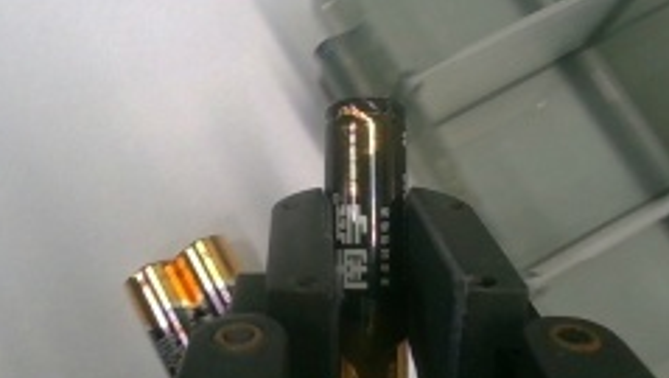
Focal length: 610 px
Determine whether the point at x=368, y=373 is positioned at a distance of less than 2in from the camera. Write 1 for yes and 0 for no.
0
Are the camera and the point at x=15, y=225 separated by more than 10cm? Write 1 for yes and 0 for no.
1
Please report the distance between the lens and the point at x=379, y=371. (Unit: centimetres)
9.7cm
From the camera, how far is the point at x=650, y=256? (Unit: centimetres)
16.2cm
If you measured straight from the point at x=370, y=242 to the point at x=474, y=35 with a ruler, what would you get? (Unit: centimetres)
10.2cm
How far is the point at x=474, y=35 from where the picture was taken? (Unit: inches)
7.0in
